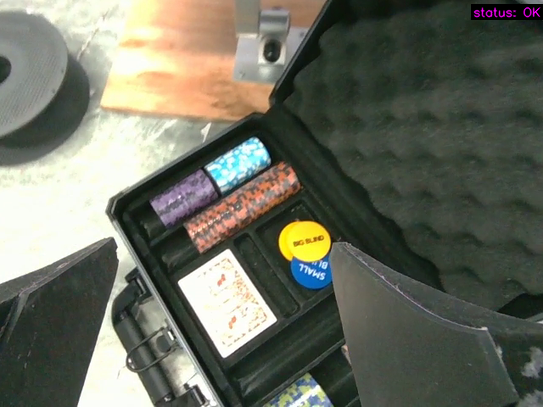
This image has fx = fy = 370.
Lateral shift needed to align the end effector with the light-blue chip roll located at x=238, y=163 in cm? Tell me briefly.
Maybe 0.8 cm to the right.
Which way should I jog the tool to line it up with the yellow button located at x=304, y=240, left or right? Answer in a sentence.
The answer is right.
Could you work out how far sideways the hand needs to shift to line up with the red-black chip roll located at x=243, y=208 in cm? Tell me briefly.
1.3 cm to the right.
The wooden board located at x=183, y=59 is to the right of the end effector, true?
No
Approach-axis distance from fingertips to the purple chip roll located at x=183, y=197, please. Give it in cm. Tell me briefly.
Looks like 18.2 cm.
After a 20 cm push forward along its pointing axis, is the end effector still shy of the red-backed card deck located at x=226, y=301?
No
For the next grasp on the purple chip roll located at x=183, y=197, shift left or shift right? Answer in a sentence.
The answer is left.
